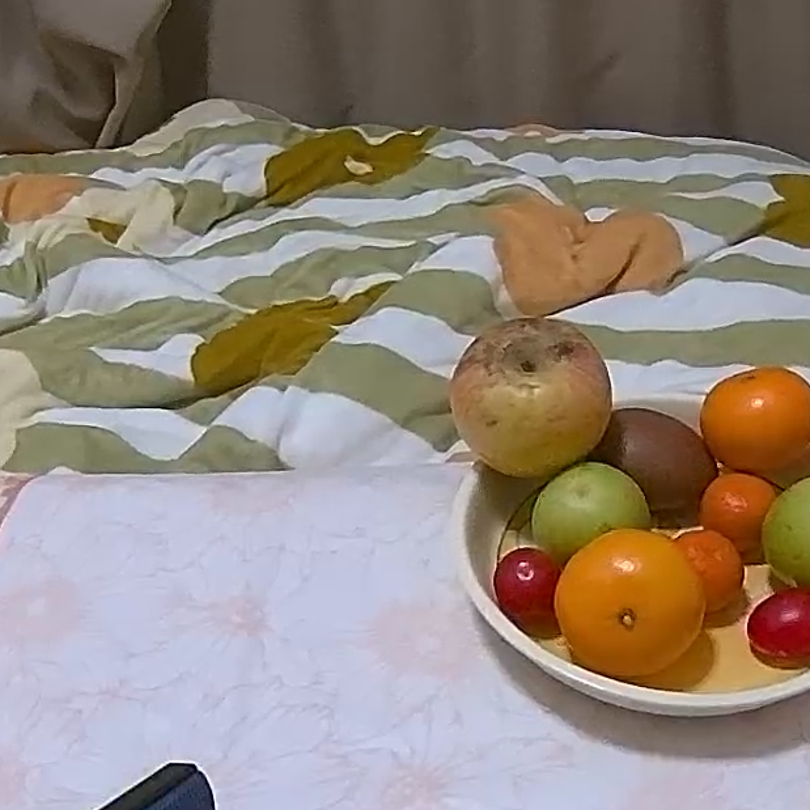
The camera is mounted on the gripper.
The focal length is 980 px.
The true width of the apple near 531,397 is seven centimetres.
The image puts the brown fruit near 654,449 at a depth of forty-five centimetres.
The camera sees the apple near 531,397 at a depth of forty-one centimetres.
